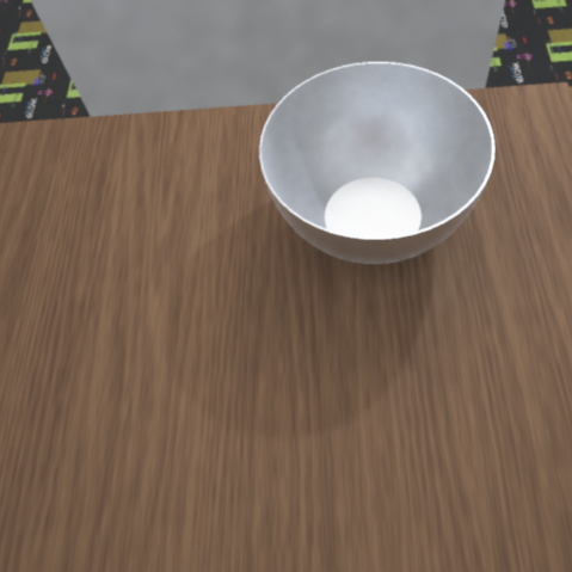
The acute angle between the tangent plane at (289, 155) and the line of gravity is 24°.
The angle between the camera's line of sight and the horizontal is 60°.
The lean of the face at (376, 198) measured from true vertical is 90°.
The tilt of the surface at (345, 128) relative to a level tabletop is 60°.
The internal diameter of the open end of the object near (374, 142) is 21 cm.
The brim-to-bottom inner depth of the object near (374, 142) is 11 cm.
